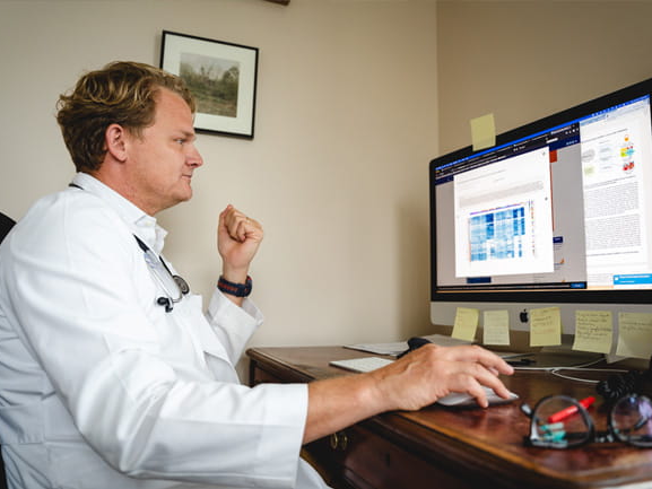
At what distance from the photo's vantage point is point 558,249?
3.29ft

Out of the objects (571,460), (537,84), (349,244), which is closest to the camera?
(571,460)

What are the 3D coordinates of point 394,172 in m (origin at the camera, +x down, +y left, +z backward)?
(-0.27, -0.26, -1.74)

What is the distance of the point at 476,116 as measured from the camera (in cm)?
162

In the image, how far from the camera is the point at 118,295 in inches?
25.9

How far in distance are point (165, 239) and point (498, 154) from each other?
39.2 inches

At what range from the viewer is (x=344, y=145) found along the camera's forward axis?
168cm

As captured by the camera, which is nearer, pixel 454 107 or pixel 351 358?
pixel 351 358

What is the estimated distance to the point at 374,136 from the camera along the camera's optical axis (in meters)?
1.73

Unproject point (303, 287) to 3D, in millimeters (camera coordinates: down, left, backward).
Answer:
(145, 77, -1572)

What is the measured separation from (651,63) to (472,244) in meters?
0.57

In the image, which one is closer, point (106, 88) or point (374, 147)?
point (106, 88)

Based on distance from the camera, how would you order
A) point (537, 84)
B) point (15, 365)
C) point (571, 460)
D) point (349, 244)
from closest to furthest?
point (571, 460), point (15, 365), point (537, 84), point (349, 244)

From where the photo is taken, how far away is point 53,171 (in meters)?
1.34

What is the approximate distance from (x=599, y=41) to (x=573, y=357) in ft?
2.64

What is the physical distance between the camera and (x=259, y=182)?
61.3 inches

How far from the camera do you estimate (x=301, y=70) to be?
5.42ft

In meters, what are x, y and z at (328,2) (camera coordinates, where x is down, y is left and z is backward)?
(-0.89, -0.01, -1.71)

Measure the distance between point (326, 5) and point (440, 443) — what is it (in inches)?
63.8

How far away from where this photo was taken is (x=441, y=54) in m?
1.85

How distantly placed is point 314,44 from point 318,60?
0.06 meters

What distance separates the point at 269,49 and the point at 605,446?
1.52 metres

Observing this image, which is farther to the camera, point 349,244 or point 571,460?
point 349,244
